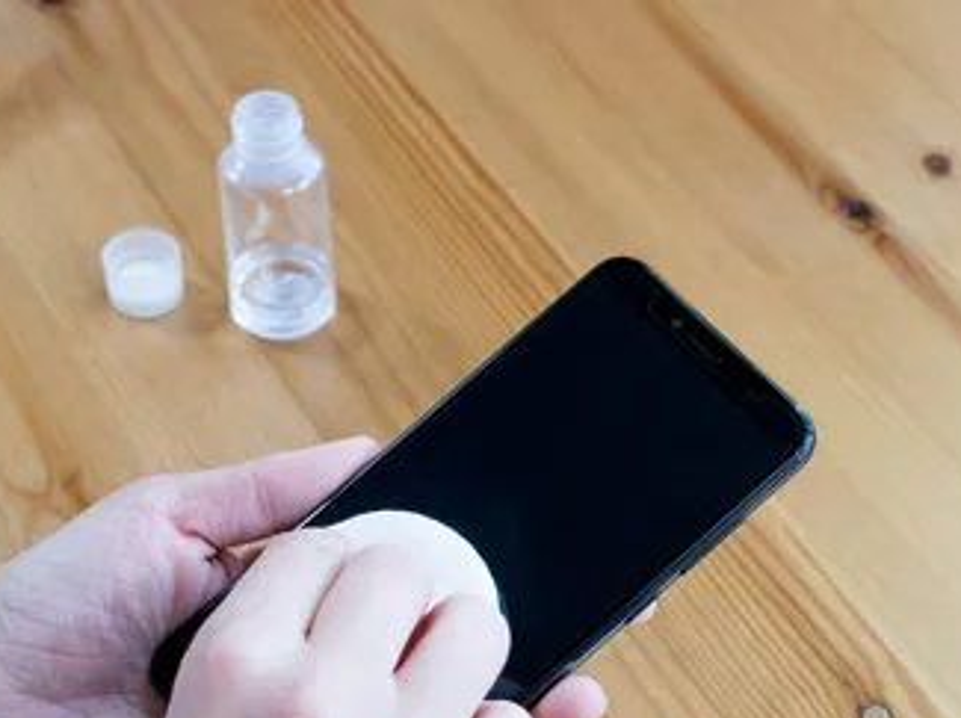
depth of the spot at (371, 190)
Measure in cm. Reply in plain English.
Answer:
The range from the camera to the spot at (371, 190) is 69.4 cm.
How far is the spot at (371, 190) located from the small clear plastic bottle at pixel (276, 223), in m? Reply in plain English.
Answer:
The distance separating the spot at (371, 190) and the small clear plastic bottle at pixel (276, 223) is roughly 0.026 m.
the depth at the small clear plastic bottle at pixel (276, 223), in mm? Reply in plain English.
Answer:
The range from the camera to the small clear plastic bottle at pixel (276, 223) is 691 mm.
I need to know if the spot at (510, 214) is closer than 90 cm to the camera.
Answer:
yes
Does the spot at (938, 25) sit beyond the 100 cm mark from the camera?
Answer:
no
